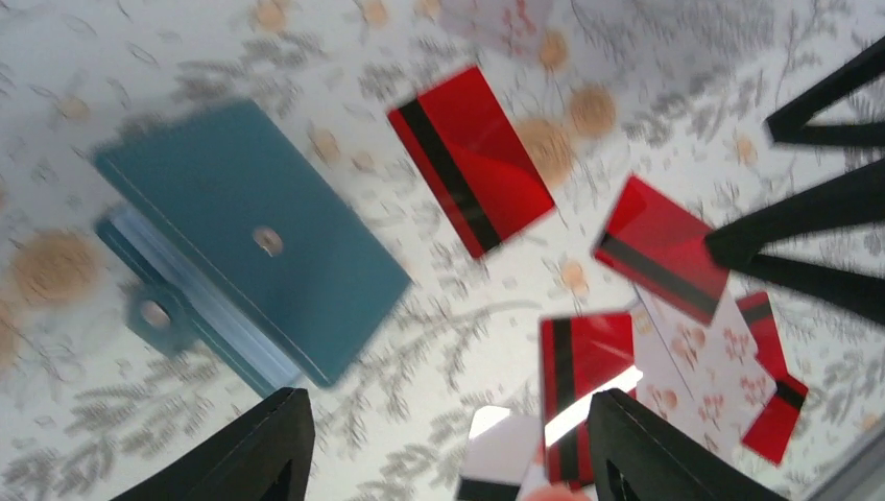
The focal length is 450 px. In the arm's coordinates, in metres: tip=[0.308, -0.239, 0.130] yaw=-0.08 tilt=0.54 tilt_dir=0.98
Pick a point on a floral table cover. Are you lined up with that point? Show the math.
Floral table cover: pixel (115, 65)
Spot straight below the gripper: (381, 329)
Offset right in the picture ≈ -0.111 m
Offset up in the picture ≈ 0.115 m
Picture right, in the arm's axes = (cos(yaw), sin(yaw)) = (cos(-0.08), sin(-0.08)) = (0.997, -0.080)
Picture up, in the arm's axes = (-sin(yaw), cos(yaw)) = (0.080, 0.997)
Move = offset right * picture right + offset up * picture up = -0.111 * (0.997, -0.080) + 0.115 * (0.080, 0.997) = (-0.101, 0.124) m
New position = tip + move = (0.308, -0.239) + (-0.101, 0.124) = (0.207, -0.115) m
Distance to move = sqrt((-0.101)^2 + 0.124^2) = 0.160 m
Lined up (within 0.02 m)? 0.160 >= 0.02, so no
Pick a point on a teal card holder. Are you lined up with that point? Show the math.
Teal card holder: pixel (274, 282)
Spot straight below the gripper: (381, 329)
Offset right in the picture ≈ -0.043 m
Offset up in the picture ≈ 0.025 m
Picture right, in the arm's axes = (cos(yaw), sin(yaw)) = (cos(-0.08), sin(-0.08)) = (0.997, -0.080)
Picture up, in the arm's axes = (-sin(yaw), cos(yaw)) = (0.080, 0.997)
Move = offset right * picture right + offset up * picture up = -0.043 * (0.997, -0.080) + 0.025 * (0.080, 0.997) = (-0.041, 0.028) m
New position = tip + move = (0.308, -0.239) + (-0.041, 0.028) = (0.267, -0.211) m
Distance to move = sqrt((-0.041)^2 + 0.028^2) = 0.050 m
Lined up (within 0.02 m)? 0.050 >= 0.02, so no
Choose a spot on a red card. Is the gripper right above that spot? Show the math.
Red card: pixel (453, 127)
Spot straight below the gripper: (381, 329)
Offset right in the picture ≈ 0.035 m
Offset up in the picture ≈ 0.097 m
Picture right, in the arm's axes = (cos(yaw), sin(yaw)) = (cos(-0.08), sin(-0.08)) = (0.997, -0.080)
Picture up, in the arm's axes = (-sin(yaw), cos(yaw)) = (0.080, 0.997)
Move = offset right * picture right + offset up * picture up = 0.035 * (0.997, -0.080) + 0.097 * (0.080, 0.997) = (0.043, 0.094) m
New position = tip + move = (0.308, -0.239) + (0.043, 0.094) = (0.351, -0.145) m
Distance to move = sqrt(0.043^2 + 0.094^2) = 0.103 m
Lined up (within 0.02 m)? 0.103 >= 0.02, so no
